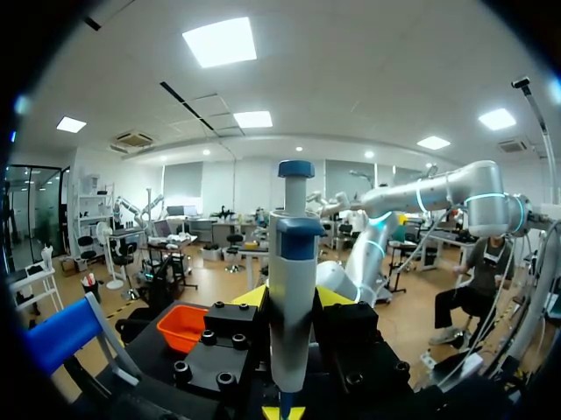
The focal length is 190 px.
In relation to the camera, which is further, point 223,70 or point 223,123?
point 223,123

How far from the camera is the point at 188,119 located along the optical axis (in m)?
2.46

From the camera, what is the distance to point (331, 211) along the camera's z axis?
5.537 feet

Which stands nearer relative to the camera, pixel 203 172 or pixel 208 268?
pixel 208 268

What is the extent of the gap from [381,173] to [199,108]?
17.110 ft

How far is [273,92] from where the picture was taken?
6.561 ft

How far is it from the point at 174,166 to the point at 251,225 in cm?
329.5

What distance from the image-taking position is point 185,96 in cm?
178.9

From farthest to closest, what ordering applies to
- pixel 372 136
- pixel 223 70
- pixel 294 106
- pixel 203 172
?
pixel 203 172 > pixel 372 136 > pixel 294 106 > pixel 223 70

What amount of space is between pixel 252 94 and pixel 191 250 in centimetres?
370.5

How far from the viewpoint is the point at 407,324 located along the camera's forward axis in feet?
4.69

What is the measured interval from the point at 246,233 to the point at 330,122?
9.337 ft

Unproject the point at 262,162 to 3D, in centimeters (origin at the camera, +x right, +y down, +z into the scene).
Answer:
(-73.9, -154.6, 486.1)

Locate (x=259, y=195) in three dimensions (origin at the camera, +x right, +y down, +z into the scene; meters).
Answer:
(-0.820, -0.630, 4.907)

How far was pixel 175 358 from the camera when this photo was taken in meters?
0.34

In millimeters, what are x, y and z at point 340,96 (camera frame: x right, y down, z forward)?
(677, -1639, 2030)

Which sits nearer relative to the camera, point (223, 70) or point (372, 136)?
point (223, 70)

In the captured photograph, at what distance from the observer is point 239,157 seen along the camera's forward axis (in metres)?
4.84

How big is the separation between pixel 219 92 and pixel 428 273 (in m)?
4.42

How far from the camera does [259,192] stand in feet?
16.08

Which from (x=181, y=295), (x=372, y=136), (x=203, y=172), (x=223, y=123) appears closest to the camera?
(x=181, y=295)

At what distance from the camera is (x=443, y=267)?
2796 millimetres

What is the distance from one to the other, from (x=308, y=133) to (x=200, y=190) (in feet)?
10.92
